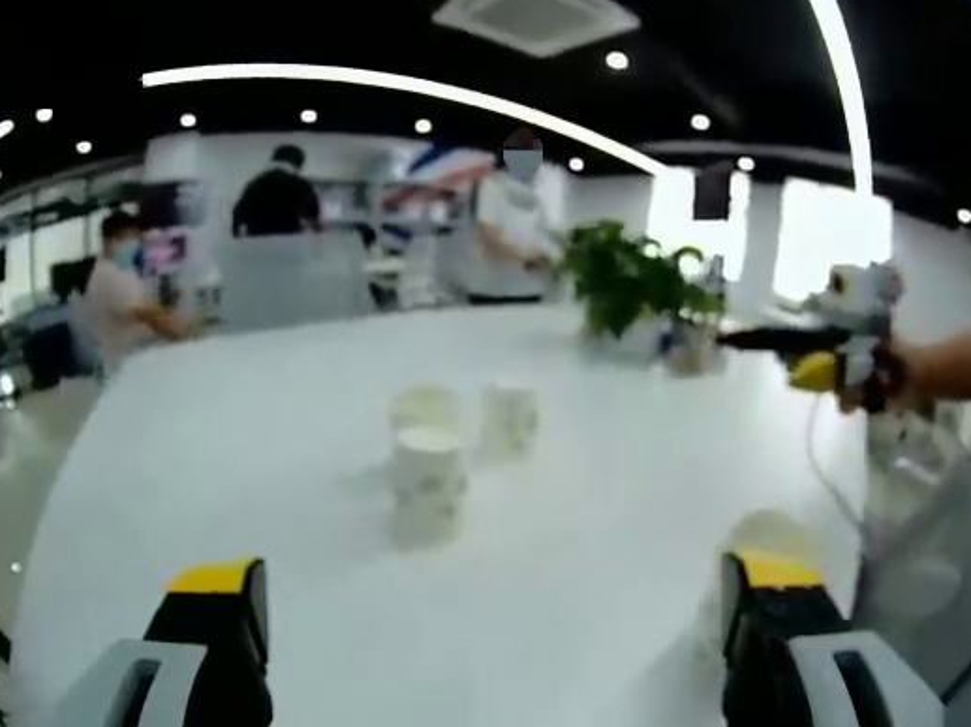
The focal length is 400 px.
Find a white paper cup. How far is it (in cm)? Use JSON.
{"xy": [429, 481], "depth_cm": 28.8}
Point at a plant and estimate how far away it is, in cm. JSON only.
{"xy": [624, 277], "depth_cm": 74.6}
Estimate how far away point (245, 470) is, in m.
0.370
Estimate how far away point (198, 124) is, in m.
3.002
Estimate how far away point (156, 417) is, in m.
0.448
